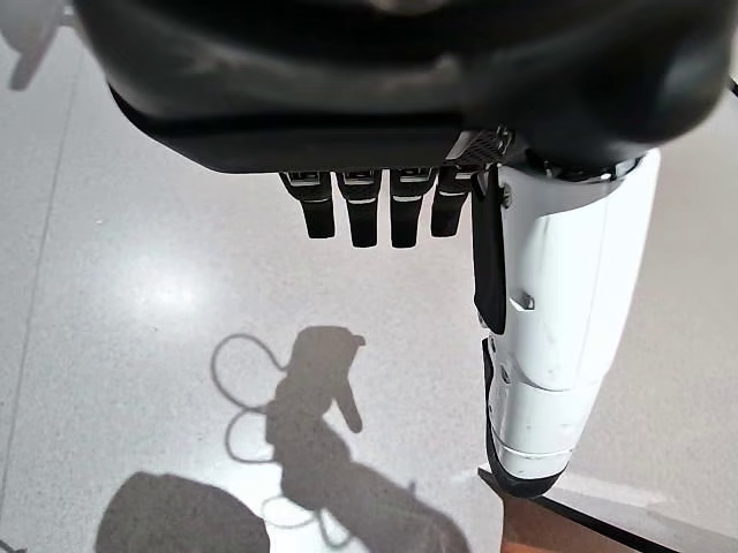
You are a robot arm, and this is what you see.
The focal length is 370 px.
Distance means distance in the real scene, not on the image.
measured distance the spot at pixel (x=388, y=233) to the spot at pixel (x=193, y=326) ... 33.0 cm
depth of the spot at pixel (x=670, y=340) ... 65.3 cm
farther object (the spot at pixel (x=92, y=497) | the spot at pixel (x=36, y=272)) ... The spot at pixel (x=36, y=272)
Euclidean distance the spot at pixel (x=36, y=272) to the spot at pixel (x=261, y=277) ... 29.2 cm
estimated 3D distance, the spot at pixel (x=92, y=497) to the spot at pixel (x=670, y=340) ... 87.1 cm
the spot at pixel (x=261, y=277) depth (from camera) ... 56.0 cm
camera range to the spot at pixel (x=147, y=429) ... 44.4 cm
